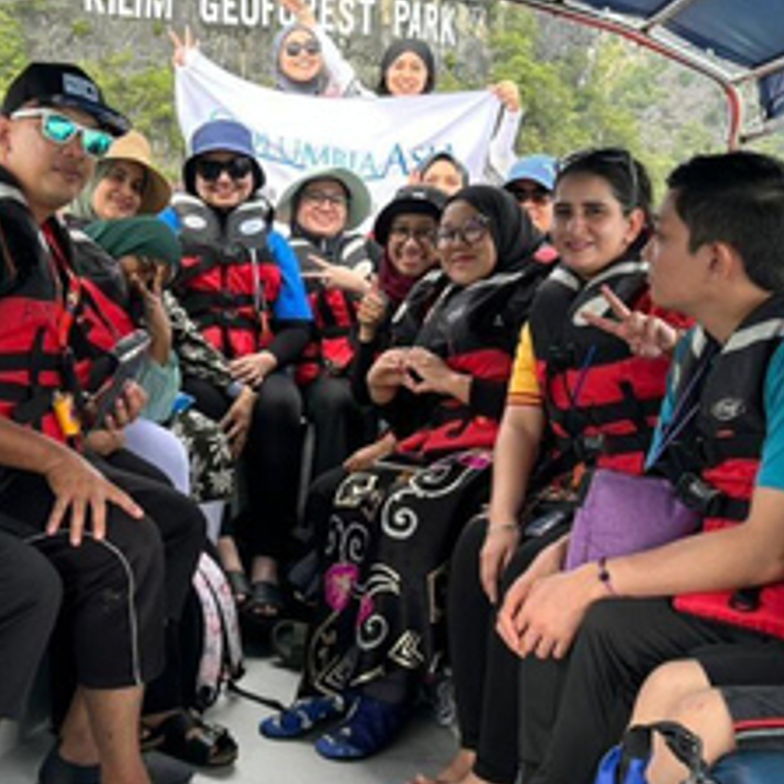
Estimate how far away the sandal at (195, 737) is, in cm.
268.2
